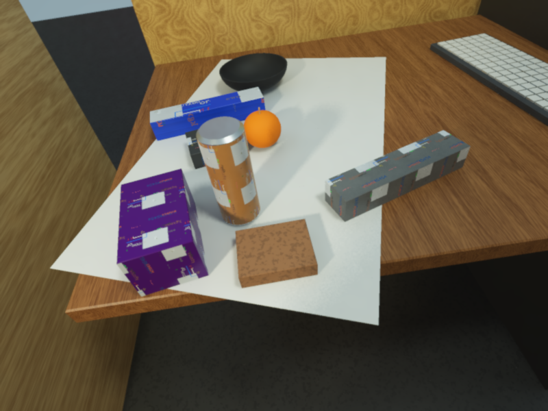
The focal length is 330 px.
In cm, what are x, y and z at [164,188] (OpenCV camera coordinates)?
(-13.3, -2.1, 40.5)

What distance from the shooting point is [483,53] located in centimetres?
67.4

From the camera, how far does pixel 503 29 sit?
785 millimetres

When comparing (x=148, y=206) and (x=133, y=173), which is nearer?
(x=148, y=206)

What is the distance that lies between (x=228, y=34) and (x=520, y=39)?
0.684 metres

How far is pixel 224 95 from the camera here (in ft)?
2.035

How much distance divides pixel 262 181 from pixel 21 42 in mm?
683

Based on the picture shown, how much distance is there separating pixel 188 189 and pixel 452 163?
0.355m

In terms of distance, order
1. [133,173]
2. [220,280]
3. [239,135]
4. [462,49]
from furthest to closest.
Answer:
1. [462,49]
2. [133,173]
3. [220,280]
4. [239,135]

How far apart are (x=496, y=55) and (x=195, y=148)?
0.619m

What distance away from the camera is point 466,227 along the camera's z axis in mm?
395

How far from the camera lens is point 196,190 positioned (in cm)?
49.5

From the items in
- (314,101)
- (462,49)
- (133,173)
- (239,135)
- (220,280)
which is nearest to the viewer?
(239,135)

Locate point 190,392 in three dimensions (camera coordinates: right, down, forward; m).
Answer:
(-0.235, 0.525, 0.930)

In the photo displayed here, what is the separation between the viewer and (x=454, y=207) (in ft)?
1.374

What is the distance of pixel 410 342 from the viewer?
0.961m

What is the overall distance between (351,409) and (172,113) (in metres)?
0.834

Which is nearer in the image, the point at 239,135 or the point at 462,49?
the point at 239,135

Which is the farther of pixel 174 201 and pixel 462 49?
pixel 462 49

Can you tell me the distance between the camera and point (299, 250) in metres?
0.371

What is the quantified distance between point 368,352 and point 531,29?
88.5cm

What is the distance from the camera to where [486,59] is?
65.2 centimetres

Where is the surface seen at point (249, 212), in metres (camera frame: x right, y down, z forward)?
(-0.031, 0.008, 0.421)
